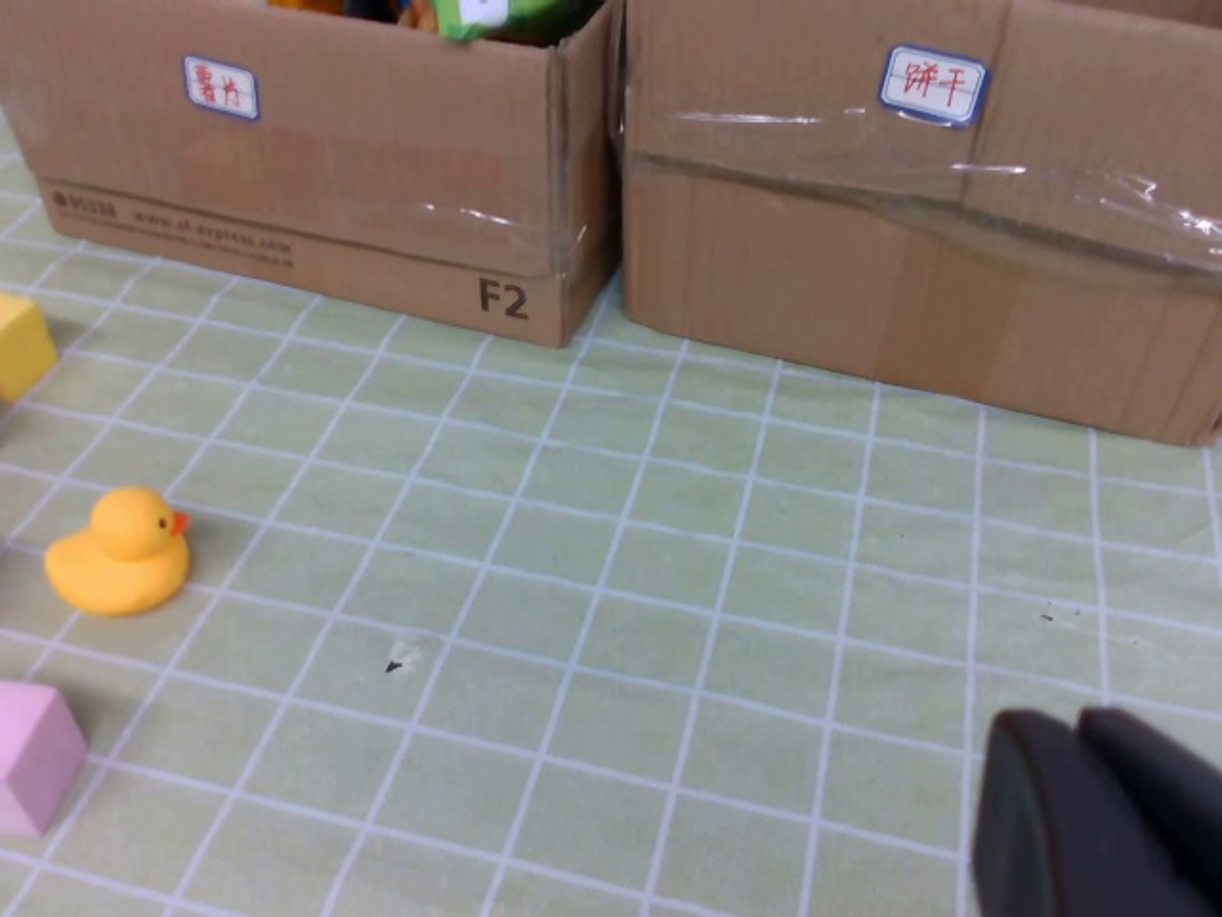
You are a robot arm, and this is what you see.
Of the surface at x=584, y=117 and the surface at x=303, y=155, the surface at x=303, y=155 is lower.
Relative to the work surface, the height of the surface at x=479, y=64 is 5.7 inches.
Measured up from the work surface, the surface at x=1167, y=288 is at 3.3 inches.
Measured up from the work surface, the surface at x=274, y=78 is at 4.7 inches.
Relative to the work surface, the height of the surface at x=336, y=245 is 1.4 inches.
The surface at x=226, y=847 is 0.0 inches above the work surface.
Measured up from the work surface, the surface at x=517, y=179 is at 3.7 inches.
